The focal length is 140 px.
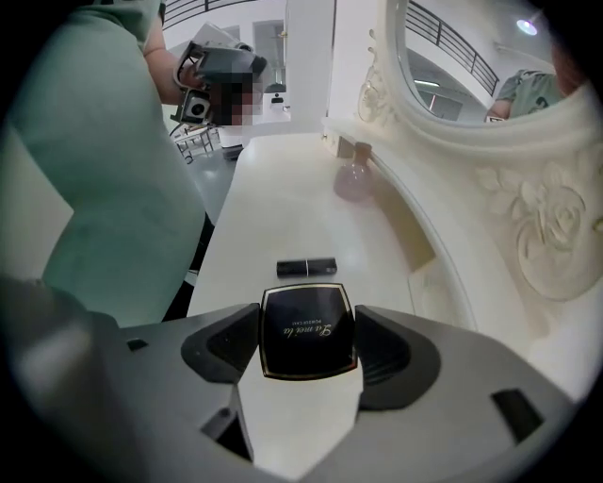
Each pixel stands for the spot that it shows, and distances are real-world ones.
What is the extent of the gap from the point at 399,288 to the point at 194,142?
4.412m

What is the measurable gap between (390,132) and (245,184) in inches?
15.16

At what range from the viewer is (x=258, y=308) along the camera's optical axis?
0.097 meters

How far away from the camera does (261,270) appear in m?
0.186

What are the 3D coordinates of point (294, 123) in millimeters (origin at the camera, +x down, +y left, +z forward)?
(-763, 50, 801)

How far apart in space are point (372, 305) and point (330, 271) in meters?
0.069

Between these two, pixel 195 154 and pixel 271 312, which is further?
pixel 195 154

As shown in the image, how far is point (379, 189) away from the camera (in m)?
0.304

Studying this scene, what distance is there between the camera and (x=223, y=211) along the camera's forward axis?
0.257 m

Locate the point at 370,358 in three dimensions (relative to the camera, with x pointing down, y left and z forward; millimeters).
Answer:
(79, -45, 71)

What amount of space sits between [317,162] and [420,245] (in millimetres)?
329

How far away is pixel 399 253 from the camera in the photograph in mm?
201

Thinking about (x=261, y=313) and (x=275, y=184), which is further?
(x=275, y=184)

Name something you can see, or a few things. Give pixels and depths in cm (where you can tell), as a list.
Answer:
- white desk (274, 199): 27.7 cm
- pink bottle (353, 179): 24.9 cm
- square black compact (307, 325)
- mirror (472, 66)
- black lipstick tube (305, 268): 17.0 cm

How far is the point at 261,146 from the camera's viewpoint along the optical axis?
47.3cm

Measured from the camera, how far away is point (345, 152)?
0.381 metres

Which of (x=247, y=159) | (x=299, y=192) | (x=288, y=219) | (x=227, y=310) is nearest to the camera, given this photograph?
(x=227, y=310)

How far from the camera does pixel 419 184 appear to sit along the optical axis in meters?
0.167
